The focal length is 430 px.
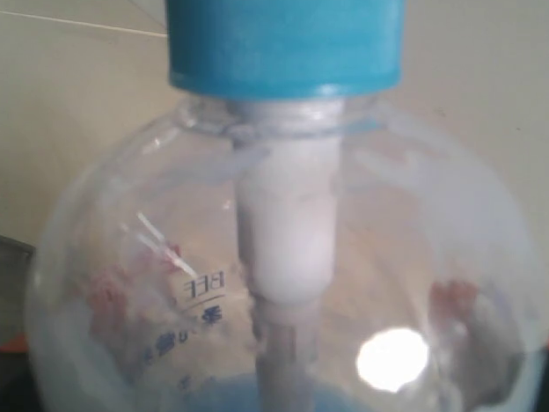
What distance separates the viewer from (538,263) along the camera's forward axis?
37.0cm

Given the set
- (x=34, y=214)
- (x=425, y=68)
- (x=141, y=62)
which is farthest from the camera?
(x=141, y=62)

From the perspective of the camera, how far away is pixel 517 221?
37.5 centimetres

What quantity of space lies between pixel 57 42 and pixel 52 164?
0.987ft

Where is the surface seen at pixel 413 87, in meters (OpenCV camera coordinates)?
(0.136, -0.115, 0.420)

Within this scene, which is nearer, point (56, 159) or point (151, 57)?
point (56, 159)

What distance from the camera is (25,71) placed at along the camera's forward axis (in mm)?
488

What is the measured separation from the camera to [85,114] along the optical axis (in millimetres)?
456

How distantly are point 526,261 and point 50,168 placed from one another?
409 mm

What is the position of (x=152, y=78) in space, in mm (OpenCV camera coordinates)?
(-166, -173, 587)

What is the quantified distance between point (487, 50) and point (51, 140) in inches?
15.48

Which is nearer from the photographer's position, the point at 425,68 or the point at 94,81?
the point at 425,68

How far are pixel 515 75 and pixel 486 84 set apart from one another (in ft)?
0.07

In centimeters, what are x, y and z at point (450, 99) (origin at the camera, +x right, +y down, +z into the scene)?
(16.2, -9.8, 39.8)

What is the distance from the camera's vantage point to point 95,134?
0.43 meters

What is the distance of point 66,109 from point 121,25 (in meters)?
0.32

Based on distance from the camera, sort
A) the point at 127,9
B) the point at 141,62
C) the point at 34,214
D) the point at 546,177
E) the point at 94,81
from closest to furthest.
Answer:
the point at 34,214 < the point at 546,177 < the point at 94,81 < the point at 141,62 < the point at 127,9

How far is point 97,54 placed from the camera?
59.4cm

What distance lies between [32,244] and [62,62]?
33.3cm

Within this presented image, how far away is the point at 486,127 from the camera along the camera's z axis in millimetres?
381

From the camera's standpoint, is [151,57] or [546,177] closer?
[546,177]

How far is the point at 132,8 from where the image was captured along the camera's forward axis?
2.643 feet

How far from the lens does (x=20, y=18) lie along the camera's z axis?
1.996ft
